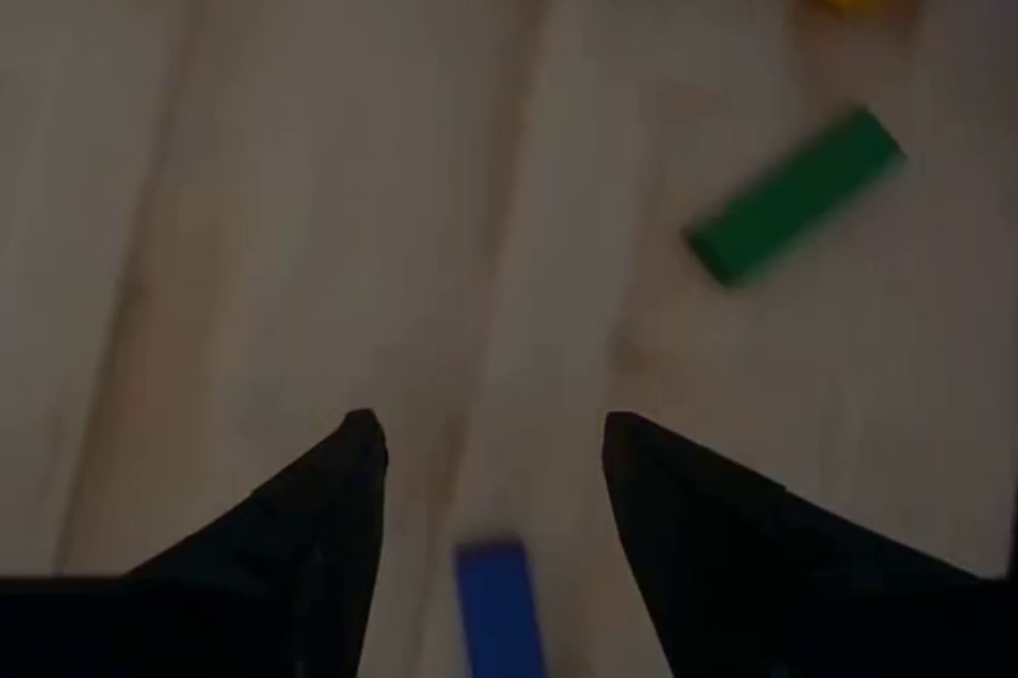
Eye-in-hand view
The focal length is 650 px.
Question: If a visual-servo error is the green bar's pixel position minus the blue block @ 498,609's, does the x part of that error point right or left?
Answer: right

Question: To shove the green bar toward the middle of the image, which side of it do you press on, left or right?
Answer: right

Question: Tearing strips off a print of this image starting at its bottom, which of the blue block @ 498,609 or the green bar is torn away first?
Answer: the blue block

